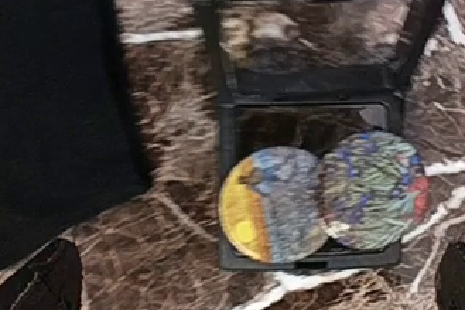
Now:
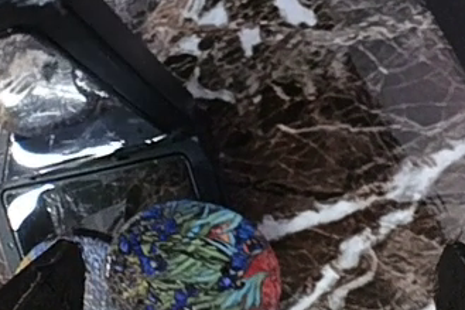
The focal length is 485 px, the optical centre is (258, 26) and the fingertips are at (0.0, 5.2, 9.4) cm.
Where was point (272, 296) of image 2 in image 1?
[420, 208]
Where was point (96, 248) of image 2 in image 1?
[308, 158]
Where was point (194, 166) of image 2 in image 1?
[388, 114]
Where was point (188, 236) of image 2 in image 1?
[381, 155]
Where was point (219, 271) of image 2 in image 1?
[393, 184]
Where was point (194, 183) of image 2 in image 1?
[384, 126]
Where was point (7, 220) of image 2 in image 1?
[232, 129]
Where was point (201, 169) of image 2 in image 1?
[392, 117]
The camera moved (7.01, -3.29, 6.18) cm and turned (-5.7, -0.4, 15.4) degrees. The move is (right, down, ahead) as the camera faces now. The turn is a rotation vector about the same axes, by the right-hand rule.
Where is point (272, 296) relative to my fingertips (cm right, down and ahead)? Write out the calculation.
Match in image 1: (420, 208)
Lens distortion: noticeable, but triangulation still works here
Without the rotation = (420, 208) rotated by (5.7, 0.4, -15.4) degrees = (455, 108)
Disparity in y = 108 - 296 = -188 px
Pixels from centre = 108 - 26 = 82 px
Depth = (focal length × move down - pixels from centre × move ahead) / disparity = (485 × (-3.29) - 82 × 6.18) / (-188) = (-1595.65 - 506.76) / (-188) = -2102.41 / (-188) = 11.2 cm
Right of the camera ≈ 0.3 cm
Down from the camera ≈ 7.0 cm
From the fingertips = (right, down, depth) - fingertips = (0.3, 7.0, 11.2) - (0.0, 5.2, 9.4) = (0.3, 1.8, 1.8) cm
Would closing now pinch that exact spot? no
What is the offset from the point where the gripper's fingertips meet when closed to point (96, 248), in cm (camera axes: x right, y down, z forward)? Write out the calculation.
Match in image 1: (308, 158)
Lens distortion: too large to triangulate
Depth ≈ 11.2 cm
Right of the camera ≈ -4.2 cm
Down from the camera ≈ 5.7 cm
From the fingertips = (right, down, depth) - fingertips = (-4.2, 5.7, 11.2) - (0.0, 5.2, 9.4) = (-4.2, 0.5, 1.8) cm
Would closing now pinch that exact spot? maybe
